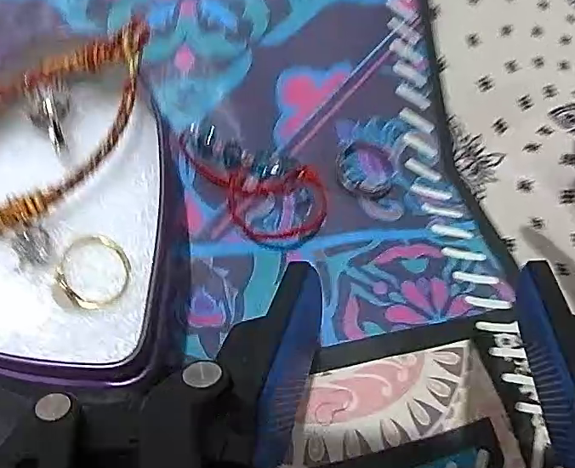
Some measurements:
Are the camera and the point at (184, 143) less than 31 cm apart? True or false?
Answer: True
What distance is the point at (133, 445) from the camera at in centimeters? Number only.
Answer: 7.6
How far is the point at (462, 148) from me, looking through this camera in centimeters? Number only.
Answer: 20.4
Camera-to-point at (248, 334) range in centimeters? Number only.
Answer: 9.9
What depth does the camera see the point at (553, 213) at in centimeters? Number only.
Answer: 18.9
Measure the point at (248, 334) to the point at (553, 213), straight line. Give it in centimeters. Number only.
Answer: 14.6
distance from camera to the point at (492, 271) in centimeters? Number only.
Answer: 17.2
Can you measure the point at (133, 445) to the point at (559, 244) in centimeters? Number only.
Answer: 16.9
